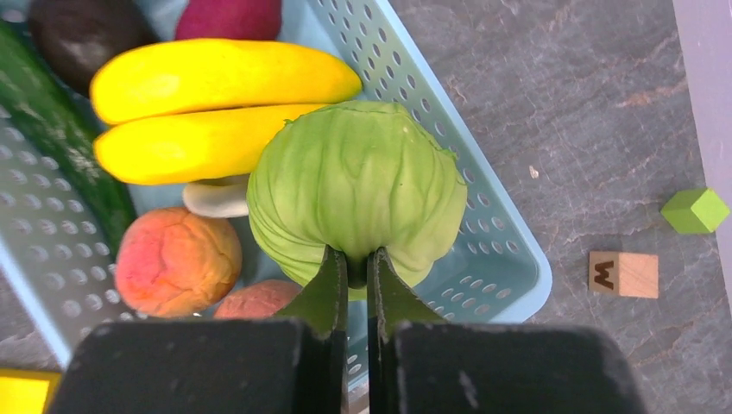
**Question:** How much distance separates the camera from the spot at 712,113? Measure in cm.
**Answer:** Roughly 30.8 centimetres

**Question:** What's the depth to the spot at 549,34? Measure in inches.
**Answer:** Roughly 11.6 inches

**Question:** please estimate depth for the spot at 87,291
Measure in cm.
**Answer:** Roughly 18.5 centimetres

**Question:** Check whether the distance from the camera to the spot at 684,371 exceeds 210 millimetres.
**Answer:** Yep

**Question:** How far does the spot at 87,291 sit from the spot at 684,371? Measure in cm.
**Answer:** Roughly 40.4 centimetres

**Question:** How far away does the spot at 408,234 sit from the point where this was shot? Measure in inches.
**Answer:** Roughly 5.3 inches

